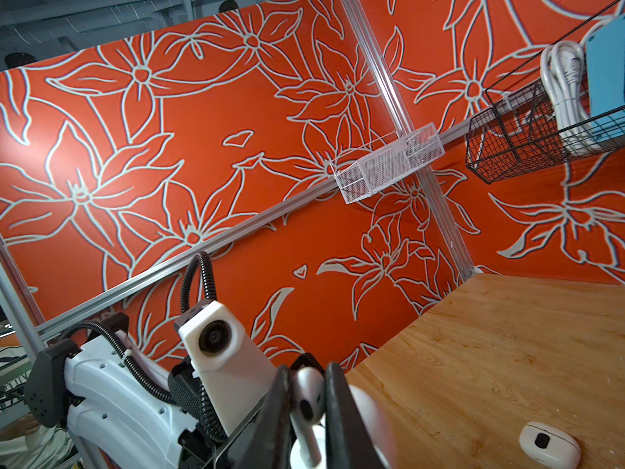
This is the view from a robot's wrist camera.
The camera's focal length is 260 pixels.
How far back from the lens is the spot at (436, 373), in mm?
about 531 millimeters
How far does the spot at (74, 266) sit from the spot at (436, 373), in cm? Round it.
about 78 centimeters
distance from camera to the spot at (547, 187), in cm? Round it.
about 57 centimeters
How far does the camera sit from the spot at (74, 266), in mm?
about 562 millimeters
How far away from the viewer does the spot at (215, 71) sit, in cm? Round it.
about 67 centimeters
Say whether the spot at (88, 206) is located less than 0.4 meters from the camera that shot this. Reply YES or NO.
NO
